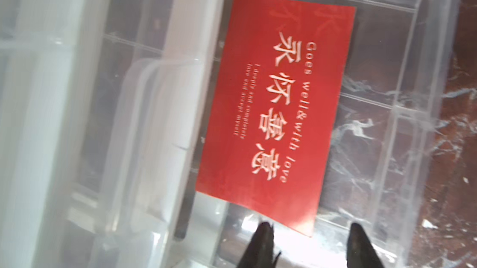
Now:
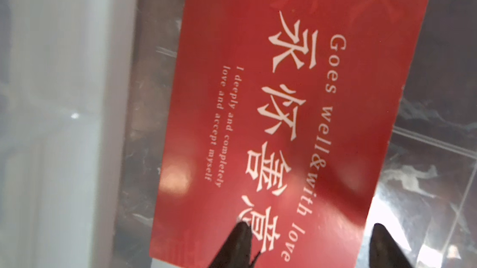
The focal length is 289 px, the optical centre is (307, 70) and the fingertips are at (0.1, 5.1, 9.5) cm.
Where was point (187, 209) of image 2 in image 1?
[222, 156]
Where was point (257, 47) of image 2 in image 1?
[267, 52]
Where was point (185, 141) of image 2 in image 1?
[223, 112]
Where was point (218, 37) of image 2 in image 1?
[247, 46]
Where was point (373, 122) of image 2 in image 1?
[330, 88]
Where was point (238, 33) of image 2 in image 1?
[257, 45]
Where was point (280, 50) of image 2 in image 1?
[280, 53]
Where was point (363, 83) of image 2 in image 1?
[324, 67]
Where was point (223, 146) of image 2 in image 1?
[246, 112]
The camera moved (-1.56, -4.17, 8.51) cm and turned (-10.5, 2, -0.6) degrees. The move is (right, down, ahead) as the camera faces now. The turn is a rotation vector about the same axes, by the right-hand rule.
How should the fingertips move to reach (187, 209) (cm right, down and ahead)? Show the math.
In image 1: (222, 156)
Lens distortion: small
With the camera's turn undone = (222, 156) rotated by (10.5, -2, 0.6) degrees = (214, 100)
Shift in y = 100 - 209 = -109 px
Pixels from centre = 100 - 70 = 30 px
Depth = (focal length · move down - pixels from centre · move ahead) / shift = (289 · (-4.17) - 30 · 8.51) / (-109) = (-1205.13 - 255.3) / (-109) = -1460.43 / (-109) = 13.4 cm
Right of the camera ≈ -5.6 cm
Down from the camera ≈ 6.0 cm
From the fingertips = (right, down, depth) - fingertips = (-5.6, 6.0, 13.4) - (0.1, 5.1, 9.5) = (-5.7, 0.9, 3.9) cm
Would the fingertips close on that exact spot? no
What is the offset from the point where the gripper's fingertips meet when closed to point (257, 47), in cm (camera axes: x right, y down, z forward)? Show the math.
In image 1: (267, 52)
Lens distortion: small
With the camera's turn undone = (267, 52) rotated by (10.5, -2, 0.6) degrees = (256, -3)
Shift in y = -3 - 47 = -50 px
Pixels from centre = -3 - 70 = -73 px
Depth = (focal length · move down - pixels from centre · move ahead) / shift = (289 · (-4.17) - (-73) · 8.51) / (-50) = (-1205.13 - (-621.23)) / (-50) = -583.9 / (-50) = 11.7 cm
Right of the camera = (x - centre x) · depth / focal length = (257 - 307) · 11.7 / 289 = -2.0 cm
Down from the camera = (y - centre y) · depth / focal length = (47 - 70) · 11.7 / 289 = -0.9 cm
From the fingertips = (right, down, depth) - fingertips = (-2.0, -0.9, 11.7) - (0.1, 5.1, 9.5) = (-2.1, -6.0, 2.2) cm
Would the fingertips close on that exact spot? no
